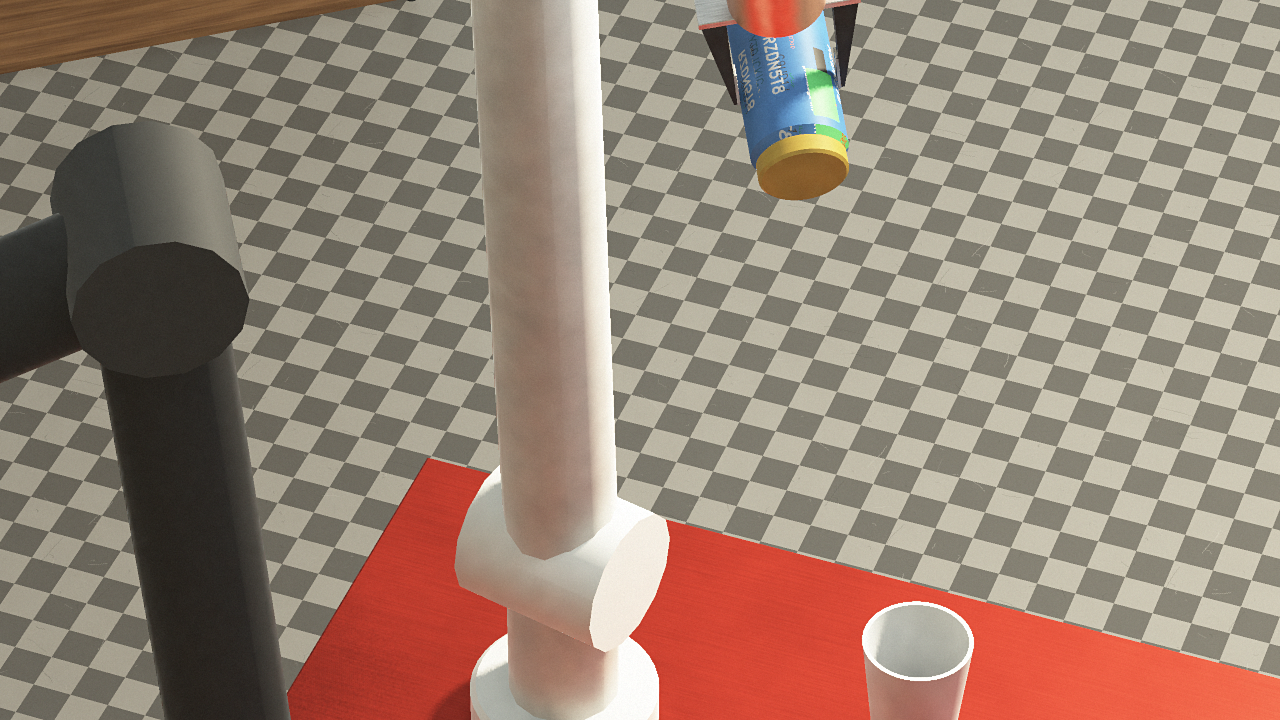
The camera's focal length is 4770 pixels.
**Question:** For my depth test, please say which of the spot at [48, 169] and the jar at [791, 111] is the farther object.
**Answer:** The spot at [48, 169].

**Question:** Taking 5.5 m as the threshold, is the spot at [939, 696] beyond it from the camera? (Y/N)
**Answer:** N.

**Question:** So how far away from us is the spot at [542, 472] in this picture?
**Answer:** 3.06 m.

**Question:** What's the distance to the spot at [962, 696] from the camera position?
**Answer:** 3.20 m.

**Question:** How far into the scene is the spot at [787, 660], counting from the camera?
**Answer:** 3.31 m.

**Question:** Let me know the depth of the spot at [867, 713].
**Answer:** 3.27 m.

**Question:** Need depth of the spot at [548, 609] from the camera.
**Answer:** 3.13 m.

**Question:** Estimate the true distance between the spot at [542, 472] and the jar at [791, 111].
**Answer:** 0.31 m.

